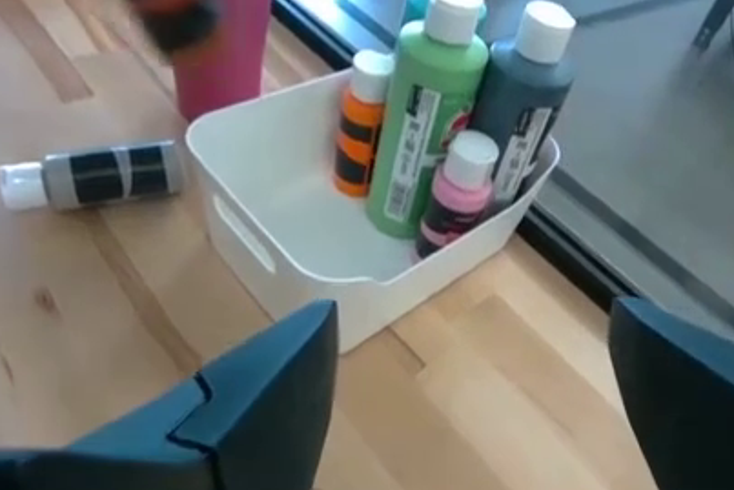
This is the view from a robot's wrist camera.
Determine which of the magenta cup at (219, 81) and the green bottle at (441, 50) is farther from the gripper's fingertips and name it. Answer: The magenta cup
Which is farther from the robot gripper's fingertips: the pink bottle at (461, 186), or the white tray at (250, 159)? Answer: The white tray
